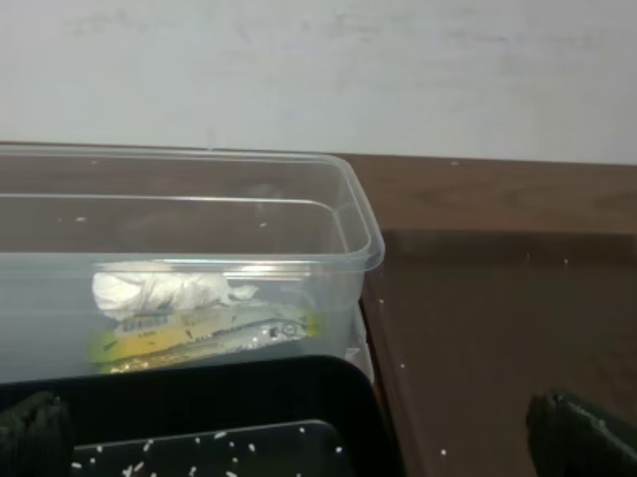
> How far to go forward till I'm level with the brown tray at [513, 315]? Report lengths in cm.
24.4 centimeters
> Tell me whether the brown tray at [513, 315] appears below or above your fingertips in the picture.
above
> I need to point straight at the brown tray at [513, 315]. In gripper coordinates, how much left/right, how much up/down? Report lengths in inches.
6.2 inches to the right; 5.8 inches down
